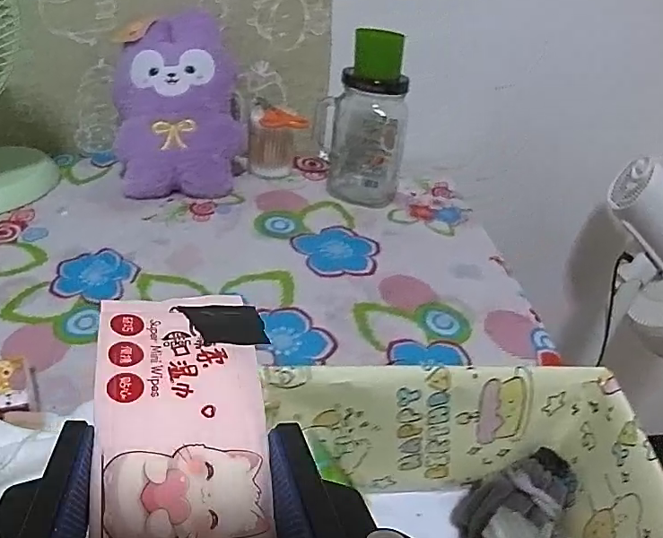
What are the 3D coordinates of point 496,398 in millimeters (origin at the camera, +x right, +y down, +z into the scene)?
(84, 61, 260)

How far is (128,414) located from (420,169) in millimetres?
661

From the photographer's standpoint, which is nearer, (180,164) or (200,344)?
(200,344)

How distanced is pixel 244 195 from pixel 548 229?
509 millimetres

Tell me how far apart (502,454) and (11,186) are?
0.544 metres

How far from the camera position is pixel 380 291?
476mm

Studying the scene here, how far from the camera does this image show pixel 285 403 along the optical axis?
24.0cm

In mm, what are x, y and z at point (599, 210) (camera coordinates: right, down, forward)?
(449, -98, 833)

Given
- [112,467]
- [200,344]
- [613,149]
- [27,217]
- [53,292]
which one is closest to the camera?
[112,467]

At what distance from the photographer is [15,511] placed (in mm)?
76

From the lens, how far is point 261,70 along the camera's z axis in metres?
0.657

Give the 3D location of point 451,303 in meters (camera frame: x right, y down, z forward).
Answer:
(0.106, 0.029, 0.477)

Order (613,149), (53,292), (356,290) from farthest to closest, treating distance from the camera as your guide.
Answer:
(613,149)
(356,290)
(53,292)

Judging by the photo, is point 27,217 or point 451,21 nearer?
point 27,217

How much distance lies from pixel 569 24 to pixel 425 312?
19.70 inches

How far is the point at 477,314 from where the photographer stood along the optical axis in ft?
1.543

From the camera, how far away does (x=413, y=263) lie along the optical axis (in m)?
0.523

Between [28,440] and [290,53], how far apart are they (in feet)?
2.017

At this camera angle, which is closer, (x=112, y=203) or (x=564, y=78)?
(x=112, y=203)

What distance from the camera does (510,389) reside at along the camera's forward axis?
25.9 centimetres

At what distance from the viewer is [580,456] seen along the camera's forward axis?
0.269m

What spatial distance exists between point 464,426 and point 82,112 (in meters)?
0.609

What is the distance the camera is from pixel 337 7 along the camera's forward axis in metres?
0.628
